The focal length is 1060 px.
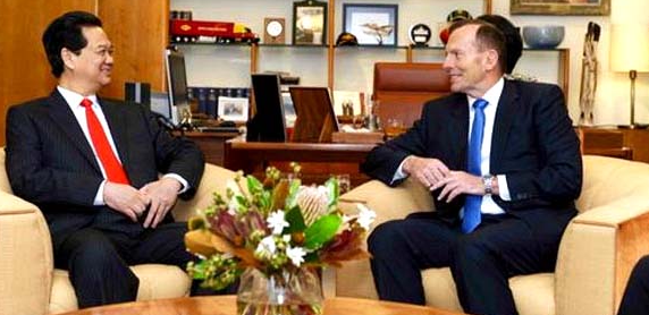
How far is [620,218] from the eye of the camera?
298cm

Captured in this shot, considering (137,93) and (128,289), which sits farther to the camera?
(137,93)

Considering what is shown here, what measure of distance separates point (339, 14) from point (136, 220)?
4.22m

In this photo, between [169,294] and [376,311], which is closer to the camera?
[376,311]

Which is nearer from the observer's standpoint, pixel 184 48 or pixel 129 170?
pixel 129 170

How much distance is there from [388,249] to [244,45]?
4253 millimetres

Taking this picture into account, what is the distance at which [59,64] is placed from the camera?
143 inches

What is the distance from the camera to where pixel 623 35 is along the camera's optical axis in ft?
23.2

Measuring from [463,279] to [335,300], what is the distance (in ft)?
2.32

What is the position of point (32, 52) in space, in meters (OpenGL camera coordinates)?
(-1.61, 0.58, -5.81)

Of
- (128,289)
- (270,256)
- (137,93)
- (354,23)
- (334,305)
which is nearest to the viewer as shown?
(270,256)

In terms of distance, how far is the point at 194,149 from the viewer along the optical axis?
372 cm

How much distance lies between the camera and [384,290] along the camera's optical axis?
3368 millimetres

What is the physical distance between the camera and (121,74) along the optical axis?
6652 mm

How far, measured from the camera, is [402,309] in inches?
97.9

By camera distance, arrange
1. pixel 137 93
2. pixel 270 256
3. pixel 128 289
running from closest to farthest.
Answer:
pixel 270 256 < pixel 128 289 < pixel 137 93

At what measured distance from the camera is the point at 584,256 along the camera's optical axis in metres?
2.97

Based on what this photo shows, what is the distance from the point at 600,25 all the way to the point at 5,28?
403cm

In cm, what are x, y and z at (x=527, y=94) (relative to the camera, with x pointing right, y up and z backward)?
(68, 21, -355)

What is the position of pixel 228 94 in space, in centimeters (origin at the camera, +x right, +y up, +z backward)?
(-67, 44, -735)

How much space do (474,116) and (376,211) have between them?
47 cm

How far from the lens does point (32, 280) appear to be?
9.63 ft

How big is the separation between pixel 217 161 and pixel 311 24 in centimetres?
288
